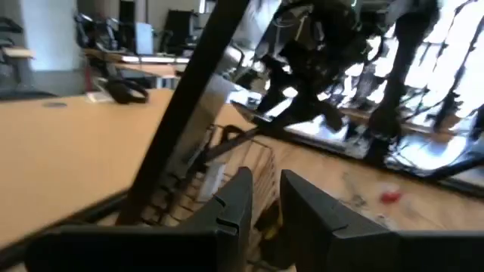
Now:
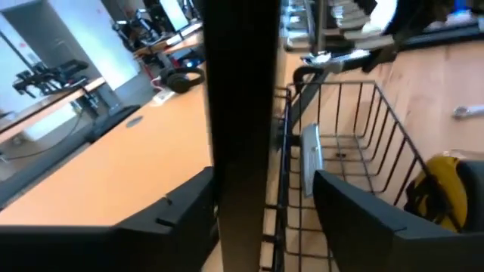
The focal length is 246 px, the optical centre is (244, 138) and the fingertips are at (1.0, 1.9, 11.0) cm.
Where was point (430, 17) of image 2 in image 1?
[308, 118]
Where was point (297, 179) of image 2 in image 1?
[192, 191]
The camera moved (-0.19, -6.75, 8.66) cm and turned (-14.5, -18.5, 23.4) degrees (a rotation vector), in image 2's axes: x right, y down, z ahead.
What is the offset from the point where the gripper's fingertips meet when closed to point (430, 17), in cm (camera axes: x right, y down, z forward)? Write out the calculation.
Match in image 1: (308, 118)
Lens distortion: small
With the camera's turn undone = (308, 118) rotated by (14.5, 18.5, -23.4) degrees = (379, -3)
Disparity in x = 379 - 430 = -51 px
Pixels from centre = 379 - 244 = 135 px
Depth = (focal length * move right - pixels from centre * move ahead) / disparity = (246 * (-0.19) - 135 * 8.66) / (-51) = (-46.74 - 1169.1) / (-51) = -1215.84 / (-51) = 23.8 cm
Right of the camera: about 18.3 cm
Down from the camera: about -11.9 cm
Offset = (right, down, depth) - fingertips = (18.3, -11.9, 23.8) - (1.0, 1.9, 11.0) = (17.3, -13.8, 12.8) cm
Between the fingers? no
